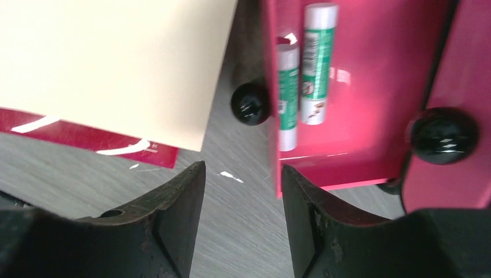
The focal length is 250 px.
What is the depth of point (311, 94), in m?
0.185
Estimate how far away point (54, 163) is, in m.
0.206
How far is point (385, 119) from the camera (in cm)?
21.7
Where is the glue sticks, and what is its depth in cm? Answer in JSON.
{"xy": [315, 58], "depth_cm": 16.9}
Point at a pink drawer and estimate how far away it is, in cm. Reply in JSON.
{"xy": [370, 87], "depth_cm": 20.3}
